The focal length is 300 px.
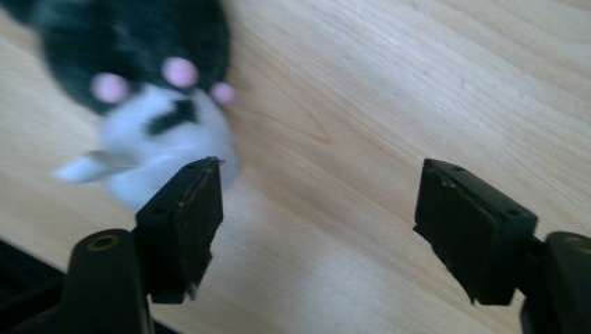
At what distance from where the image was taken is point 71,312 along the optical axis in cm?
4.8

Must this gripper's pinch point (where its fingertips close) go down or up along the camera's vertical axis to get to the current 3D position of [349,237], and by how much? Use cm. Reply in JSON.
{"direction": "down", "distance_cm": 3.1}

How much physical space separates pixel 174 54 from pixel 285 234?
0.329ft

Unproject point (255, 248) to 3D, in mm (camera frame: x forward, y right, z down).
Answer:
(162, -21, 44)

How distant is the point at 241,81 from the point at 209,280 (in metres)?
0.107

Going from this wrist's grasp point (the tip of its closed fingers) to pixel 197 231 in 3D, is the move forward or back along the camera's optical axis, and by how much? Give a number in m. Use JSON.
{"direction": "back", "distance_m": 0.035}

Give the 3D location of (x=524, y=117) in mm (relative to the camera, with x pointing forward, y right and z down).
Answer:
(158, 121, -26)

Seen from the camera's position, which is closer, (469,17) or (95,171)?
(95,171)

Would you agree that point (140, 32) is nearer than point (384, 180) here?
Yes

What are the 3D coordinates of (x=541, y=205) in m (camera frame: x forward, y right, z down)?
(0.164, 0.135, 0.021)

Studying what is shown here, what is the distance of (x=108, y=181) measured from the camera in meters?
0.104

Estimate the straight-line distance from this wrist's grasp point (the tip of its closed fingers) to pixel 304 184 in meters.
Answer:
0.046

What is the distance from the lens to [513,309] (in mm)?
171

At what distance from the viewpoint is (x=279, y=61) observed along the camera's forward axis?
5.94 inches

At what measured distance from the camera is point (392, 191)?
16.0cm

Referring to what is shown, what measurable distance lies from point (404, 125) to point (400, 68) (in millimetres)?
29

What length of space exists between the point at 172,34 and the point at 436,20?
0.126 meters

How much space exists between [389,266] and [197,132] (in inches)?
4.85

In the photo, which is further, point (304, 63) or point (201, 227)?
point (304, 63)

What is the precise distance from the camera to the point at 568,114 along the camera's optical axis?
6.24 inches

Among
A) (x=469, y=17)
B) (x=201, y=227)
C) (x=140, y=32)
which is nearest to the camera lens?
(x=201, y=227)

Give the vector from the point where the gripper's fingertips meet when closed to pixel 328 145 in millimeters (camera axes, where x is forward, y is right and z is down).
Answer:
(44, 8, -18)

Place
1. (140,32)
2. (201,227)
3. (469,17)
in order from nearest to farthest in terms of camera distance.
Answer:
1. (201,227)
2. (140,32)
3. (469,17)

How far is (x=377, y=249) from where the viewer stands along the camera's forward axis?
164mm

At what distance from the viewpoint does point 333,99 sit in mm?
154

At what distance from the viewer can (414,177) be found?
0.524 ft

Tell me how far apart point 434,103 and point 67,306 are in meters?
0.162
